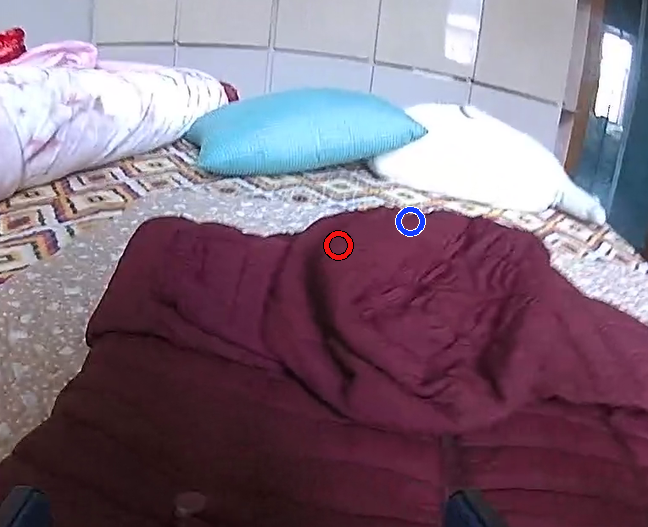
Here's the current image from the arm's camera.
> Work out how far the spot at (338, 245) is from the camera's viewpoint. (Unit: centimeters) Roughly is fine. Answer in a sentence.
The spot at (338, 245) has a depth from the camera of 40 centimetres.
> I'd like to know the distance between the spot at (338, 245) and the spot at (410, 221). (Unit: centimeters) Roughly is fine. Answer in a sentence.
The spot at (338, 245) and the spot at (410, 221) are 9 centimetres apart.
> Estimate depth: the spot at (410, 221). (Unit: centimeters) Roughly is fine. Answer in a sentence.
The distance from the camera to the spot at (410, 221) comes out to 46 centimetres.
